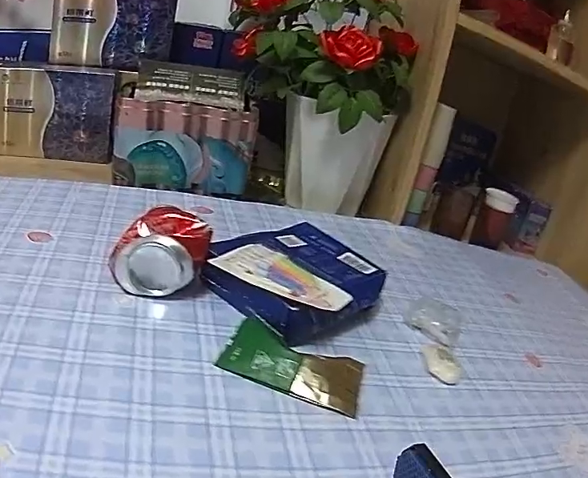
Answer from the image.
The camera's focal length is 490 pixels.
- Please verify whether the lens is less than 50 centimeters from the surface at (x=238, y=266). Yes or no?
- yes
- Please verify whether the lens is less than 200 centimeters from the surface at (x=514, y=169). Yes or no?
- yes
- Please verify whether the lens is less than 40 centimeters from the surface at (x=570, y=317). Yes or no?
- no
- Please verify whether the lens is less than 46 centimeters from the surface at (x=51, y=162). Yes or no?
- no
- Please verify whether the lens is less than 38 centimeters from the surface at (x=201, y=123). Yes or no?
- no
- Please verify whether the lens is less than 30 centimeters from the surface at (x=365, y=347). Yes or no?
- no
